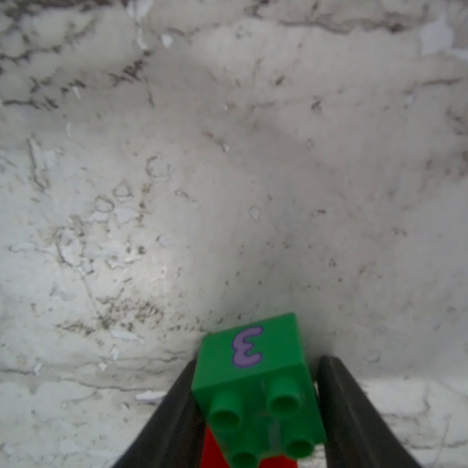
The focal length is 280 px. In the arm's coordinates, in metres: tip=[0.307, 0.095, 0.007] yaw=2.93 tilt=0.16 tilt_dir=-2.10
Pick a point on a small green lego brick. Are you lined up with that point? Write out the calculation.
Small green lego brick: at (254, 392)
Spot straight below the gripper: (259, 377)
Offset right in the picture ~ -0.002 m
Offset up in the picture ~ 0.011 m (as if seen from straight overhead; perspective puts the point's pixel below the landing spot)
Picture right, in the arm's axes = (cos(yaw), sin(yaw)) = (cos(2.93), sin(2.93)) = (-0.978, 0.210)
Picture up, in the arm's axes = (-sin(yaw), cos(yaw)) = (-0.210, -0.978)
Move = offset right * picture right + offset up * picture up = -0.002 * (-0.978, 0.210) + 0.011 * (-0.210, -0.978) = (0.000, -0.011) m
New position = tip + move = (0.307, 0.095) + (0.000, -0.011) = (0.307, 0.084) m
Distance to move = sqrt(0.000**2 + (-0.011)**2) = 0.011 m
Lined up (within 0.02 m)? 0.011 < 0.02, so yes
